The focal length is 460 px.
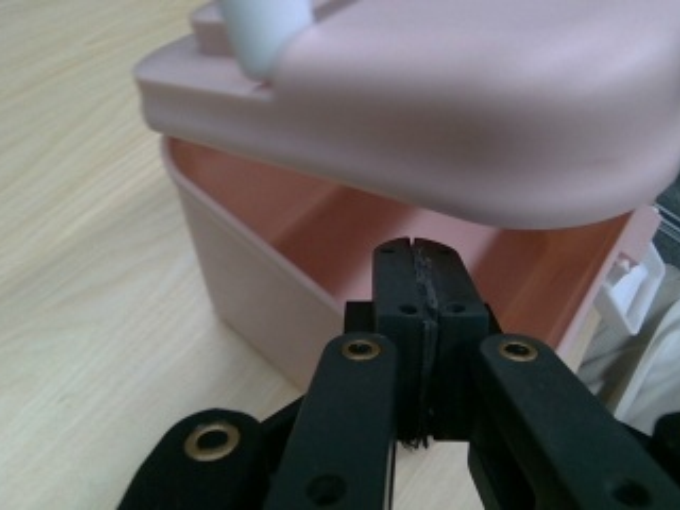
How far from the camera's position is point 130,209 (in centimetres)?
30.0

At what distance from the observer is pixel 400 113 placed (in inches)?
3.30

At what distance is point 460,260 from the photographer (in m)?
0.107

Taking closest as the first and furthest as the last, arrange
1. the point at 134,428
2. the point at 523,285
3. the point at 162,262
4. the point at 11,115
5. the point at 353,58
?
1. the point at 353,58
2. the point at 134,428
3. the point at 162,262
4. the point at 523,285
5. the point at 11,115

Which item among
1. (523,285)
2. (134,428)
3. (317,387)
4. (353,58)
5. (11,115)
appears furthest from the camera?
(11,115)

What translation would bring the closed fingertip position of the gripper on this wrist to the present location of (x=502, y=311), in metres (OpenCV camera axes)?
(0.088, 0.029, 0.180)

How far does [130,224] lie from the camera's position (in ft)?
0.966

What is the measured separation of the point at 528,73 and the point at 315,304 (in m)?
0.092

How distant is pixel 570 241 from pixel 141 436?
28.2 cm

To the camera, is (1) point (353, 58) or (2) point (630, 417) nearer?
(1) point (353, 58)

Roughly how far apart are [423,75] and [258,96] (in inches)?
1.77

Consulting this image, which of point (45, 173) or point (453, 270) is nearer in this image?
point (453, 270)

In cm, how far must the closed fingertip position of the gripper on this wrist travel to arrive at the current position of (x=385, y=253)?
1.1

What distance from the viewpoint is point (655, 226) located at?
0.576ft

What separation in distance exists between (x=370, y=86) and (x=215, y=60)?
2.47 inches

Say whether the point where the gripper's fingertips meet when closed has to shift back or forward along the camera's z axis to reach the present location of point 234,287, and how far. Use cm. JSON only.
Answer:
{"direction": "forward", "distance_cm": 9.4}

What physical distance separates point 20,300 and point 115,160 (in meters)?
0.107

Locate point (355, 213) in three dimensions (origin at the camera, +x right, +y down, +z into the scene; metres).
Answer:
(0.011, -0.028, 0.315)

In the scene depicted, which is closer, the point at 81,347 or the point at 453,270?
the point at 453,270

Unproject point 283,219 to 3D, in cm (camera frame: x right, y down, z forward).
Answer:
(-3.5, -2.2, 29.5)

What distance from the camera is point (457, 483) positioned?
239 mm

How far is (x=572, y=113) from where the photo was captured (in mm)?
69

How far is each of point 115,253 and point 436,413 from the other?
25.1 cm

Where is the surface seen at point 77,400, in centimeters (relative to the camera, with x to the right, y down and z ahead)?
(-13.1, 7.3, 23.9)

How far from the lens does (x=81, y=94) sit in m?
0.345

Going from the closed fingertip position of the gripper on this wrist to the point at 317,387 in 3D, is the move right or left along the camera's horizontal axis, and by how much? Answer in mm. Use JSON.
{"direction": "left", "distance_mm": 21}

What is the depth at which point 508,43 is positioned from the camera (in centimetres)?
7.2
